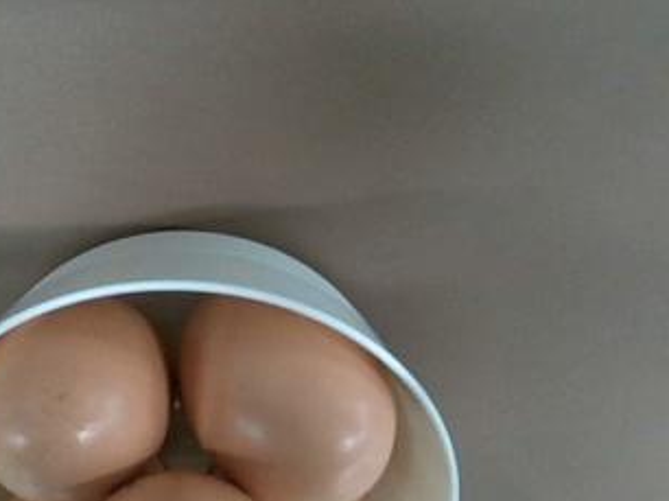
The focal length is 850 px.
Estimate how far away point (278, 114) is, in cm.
18.8
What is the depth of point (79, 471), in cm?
17.1
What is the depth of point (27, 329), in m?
0.17
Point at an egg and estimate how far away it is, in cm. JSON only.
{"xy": [68, 397], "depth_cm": 16.6}
